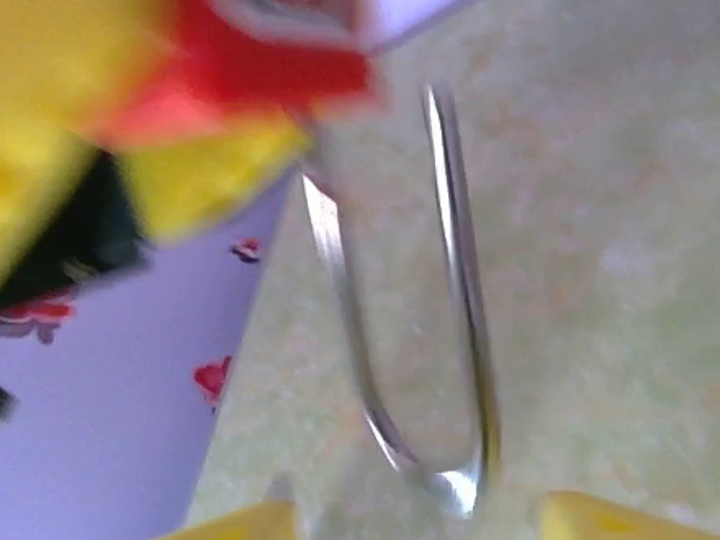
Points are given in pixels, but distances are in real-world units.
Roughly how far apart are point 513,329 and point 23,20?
39.0cm

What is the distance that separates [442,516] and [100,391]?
1.609 feet

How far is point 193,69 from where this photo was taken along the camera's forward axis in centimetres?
6.2

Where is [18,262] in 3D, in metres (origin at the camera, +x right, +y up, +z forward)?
(-0.062, 0.001, 0.121)

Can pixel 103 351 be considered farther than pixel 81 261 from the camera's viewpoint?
Yes

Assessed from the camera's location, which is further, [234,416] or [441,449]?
[234,416]

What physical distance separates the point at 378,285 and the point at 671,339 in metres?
0.28

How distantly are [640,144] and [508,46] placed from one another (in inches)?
7.95

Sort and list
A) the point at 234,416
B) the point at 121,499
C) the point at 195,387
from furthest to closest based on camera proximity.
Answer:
the point at 195,387 > the point at 121,499 > the point at 234,416

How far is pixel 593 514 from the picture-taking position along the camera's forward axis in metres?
0.08

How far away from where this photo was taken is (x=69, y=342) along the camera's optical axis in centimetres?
73.7

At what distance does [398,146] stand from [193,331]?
0.37 m

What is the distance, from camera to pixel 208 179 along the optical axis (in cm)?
11.6

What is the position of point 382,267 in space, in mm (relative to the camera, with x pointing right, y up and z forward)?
(21, 2, 576)

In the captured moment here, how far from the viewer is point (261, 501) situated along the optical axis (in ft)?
1.91

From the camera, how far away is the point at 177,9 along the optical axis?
0.06m

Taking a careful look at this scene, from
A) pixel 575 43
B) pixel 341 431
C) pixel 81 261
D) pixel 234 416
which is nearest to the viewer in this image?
pixel 81 261

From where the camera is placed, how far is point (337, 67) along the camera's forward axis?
8.2 cm

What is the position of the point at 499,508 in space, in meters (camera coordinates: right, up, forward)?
(0.084, -0.142, 0.373)

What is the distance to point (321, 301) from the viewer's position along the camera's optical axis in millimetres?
636

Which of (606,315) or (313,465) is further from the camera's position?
(313,465)

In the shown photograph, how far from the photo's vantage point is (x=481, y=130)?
0.53m
